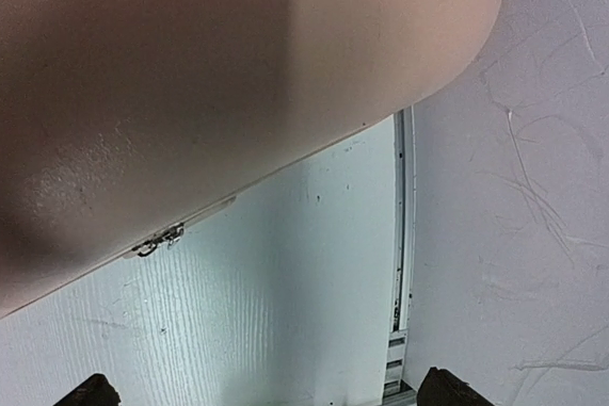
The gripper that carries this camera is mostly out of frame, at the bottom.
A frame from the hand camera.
left or right to line up w/ the pink shell @ <147, 97>?
Left.
left or right to line up w/ the metal rail @ <400, 276>?
Right.
Along the approach vector, what's the offset from the TCP to the metal rail @ <400, 276>?
Approx. 246 mm.
How far should the fingers shift up or down, in the wrist frame, to be in line with the pink shell @ <147, 97>?
Up 78 mm.
